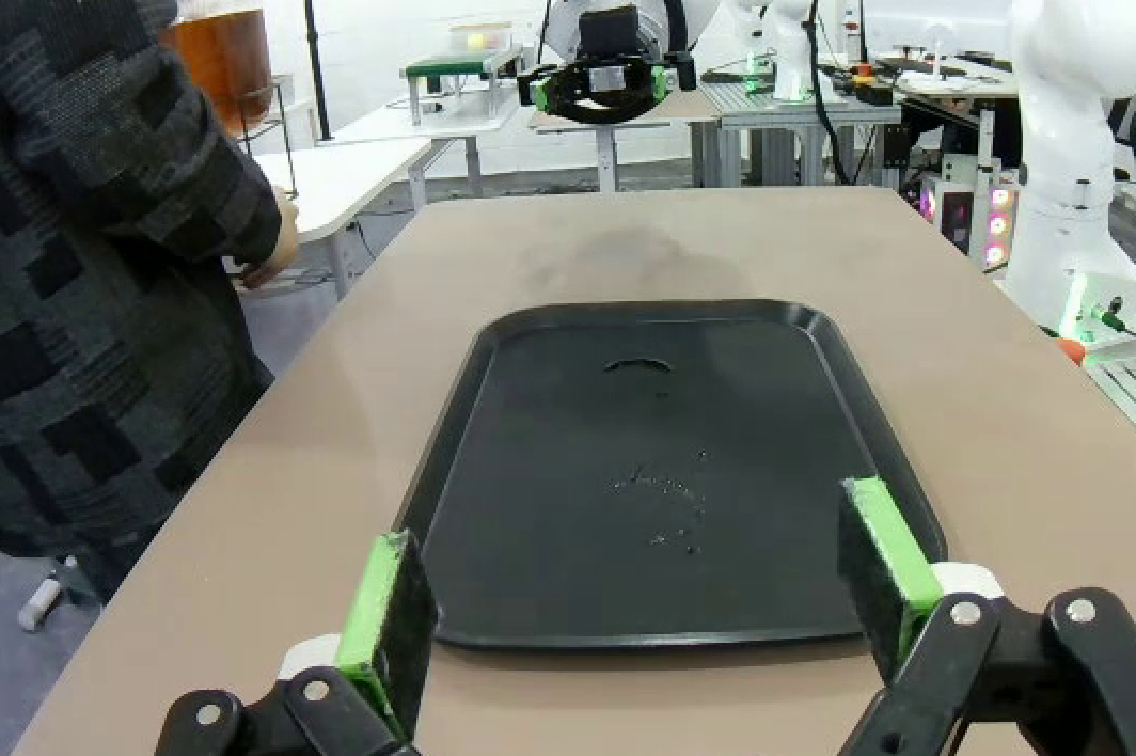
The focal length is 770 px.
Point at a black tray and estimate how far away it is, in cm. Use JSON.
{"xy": [656, 466], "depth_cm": 42.7}
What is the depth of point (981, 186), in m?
2.445
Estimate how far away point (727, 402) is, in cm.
48.4
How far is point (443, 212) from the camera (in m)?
0.901
